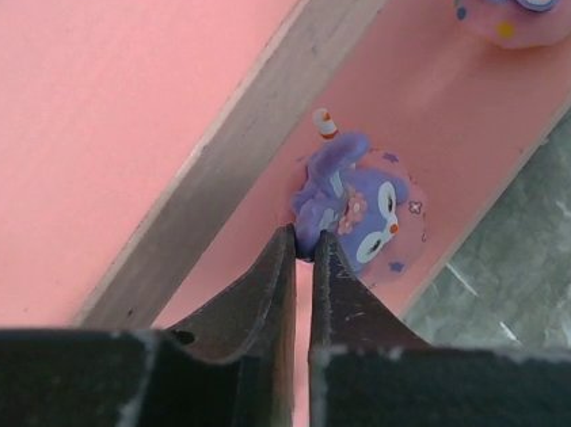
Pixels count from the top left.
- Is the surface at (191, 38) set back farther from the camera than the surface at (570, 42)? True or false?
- False.
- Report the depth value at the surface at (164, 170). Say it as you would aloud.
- Seven centimetres.
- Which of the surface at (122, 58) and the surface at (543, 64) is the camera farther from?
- The surface at (543, 64).
